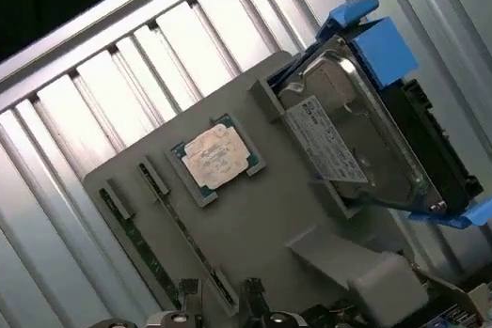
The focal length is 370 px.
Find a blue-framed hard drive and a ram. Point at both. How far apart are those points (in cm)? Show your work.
Blue-framed hard drive: pixel (361, 126), depth ~ 18.8 cm
Ram: pixel (186, 234), depth ~ 30.8 cm
Gap across the image ~ 11.9 cm
Depth gap = 30.8 - 18.8 = 12.0 cm
Distance = sqrt(gap across the image**2 + depth gap**2) = sqrt(11.9**2 + 12.0**2) = 16.9 cm
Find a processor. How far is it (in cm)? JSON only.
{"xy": [215, 155], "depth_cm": 29.7}
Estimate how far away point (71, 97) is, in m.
0.314
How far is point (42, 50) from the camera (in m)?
0.312
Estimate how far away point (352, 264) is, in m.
0.202
